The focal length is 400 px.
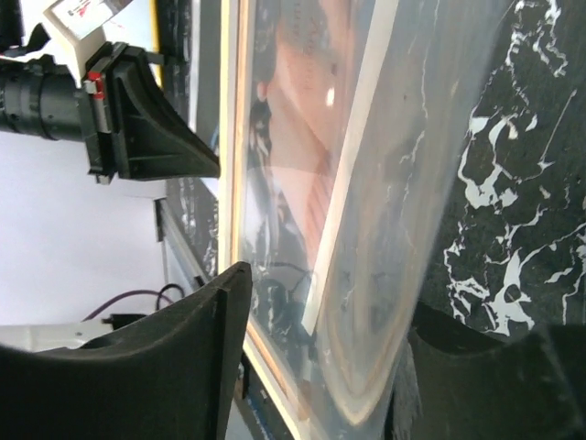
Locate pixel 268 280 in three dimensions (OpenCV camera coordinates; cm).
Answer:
(-2.2, 5.8, 38.1)

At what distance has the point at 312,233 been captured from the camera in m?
0.29

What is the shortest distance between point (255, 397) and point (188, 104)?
0.38m

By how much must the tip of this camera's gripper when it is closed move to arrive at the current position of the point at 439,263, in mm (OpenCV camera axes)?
(70, 3, 46)

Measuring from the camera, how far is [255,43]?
0.32 meters

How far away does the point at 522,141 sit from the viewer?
0.483 ft

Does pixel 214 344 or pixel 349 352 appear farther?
pixel 349 352

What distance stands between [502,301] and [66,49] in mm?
310

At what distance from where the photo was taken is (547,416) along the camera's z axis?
0.110 ft

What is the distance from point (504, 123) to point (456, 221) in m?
0.05

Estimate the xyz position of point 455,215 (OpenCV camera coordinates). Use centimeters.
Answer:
(7.7, -0.2, 18.2)

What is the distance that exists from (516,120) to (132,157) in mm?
296

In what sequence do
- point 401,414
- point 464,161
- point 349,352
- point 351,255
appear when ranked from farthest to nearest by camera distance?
1. point 349,352
2. point 351,255
3. point 464,161
4. point 401,414

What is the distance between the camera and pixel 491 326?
17.4 cm

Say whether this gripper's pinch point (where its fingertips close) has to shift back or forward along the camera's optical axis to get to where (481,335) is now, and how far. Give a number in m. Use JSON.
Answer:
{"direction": "back", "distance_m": 0.075}

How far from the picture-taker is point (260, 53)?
31.4 cm

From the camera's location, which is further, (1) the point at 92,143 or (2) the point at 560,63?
(1) the point at 92,143

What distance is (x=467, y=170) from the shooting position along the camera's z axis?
172mm

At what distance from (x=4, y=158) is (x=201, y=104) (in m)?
0.39

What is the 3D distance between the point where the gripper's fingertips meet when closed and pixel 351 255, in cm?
11.5

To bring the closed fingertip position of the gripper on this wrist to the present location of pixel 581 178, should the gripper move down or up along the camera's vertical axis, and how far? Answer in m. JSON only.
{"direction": "up", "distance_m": 0.034}

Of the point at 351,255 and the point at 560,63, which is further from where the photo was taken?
the point at 351,255

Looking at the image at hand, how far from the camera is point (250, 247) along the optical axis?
0.41m

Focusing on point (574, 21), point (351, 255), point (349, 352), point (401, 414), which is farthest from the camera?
point (349, 352)

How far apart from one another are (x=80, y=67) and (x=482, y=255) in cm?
28.4

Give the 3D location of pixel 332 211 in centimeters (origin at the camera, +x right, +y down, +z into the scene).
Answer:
(2.7, -0.6, 26.0)

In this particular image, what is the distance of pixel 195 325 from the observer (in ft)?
0.29
